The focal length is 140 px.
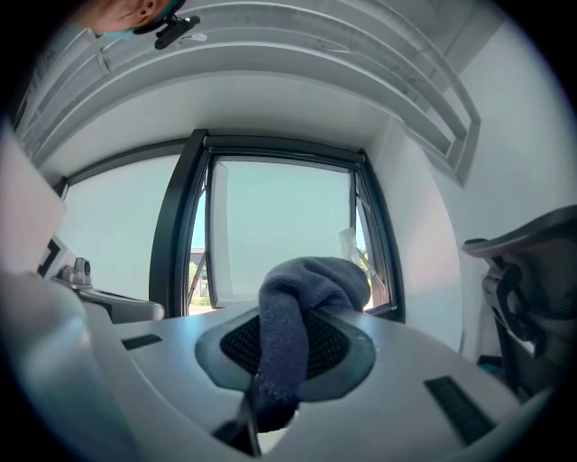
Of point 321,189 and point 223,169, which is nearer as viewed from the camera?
point 223,169

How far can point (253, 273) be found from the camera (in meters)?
0.678

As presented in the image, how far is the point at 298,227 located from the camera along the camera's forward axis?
2.371 ft

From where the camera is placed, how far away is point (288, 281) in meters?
0.077

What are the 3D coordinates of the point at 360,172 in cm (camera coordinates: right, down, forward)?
(39.2, -33.5, 67.5)

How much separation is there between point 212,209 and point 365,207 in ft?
2.647

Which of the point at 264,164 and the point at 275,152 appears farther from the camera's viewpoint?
the point at 264,164

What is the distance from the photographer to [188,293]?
1.330 feet

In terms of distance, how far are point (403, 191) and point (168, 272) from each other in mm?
929

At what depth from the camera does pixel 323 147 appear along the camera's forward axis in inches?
24.20

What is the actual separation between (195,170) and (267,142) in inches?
13.44

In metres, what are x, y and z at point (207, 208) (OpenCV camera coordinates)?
(-0.395, -0.114, 0.591)

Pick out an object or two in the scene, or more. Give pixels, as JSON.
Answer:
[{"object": "cloth", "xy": [293, 316]}]

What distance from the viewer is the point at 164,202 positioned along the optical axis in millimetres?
380

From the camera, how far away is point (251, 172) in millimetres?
663

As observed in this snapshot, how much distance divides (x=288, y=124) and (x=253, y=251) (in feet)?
2.158

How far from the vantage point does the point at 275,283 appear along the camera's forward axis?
0.079m

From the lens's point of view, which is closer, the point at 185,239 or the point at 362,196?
the point at 185,239
